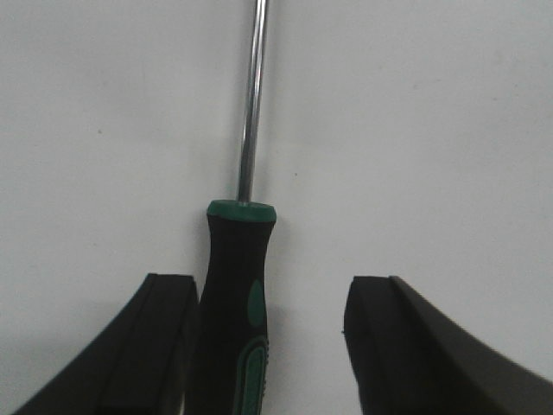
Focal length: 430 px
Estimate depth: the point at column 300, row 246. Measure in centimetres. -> 18.4 cm
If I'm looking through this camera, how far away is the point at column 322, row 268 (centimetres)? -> 18.5 cm
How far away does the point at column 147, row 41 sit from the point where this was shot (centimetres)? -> 17.3 cm
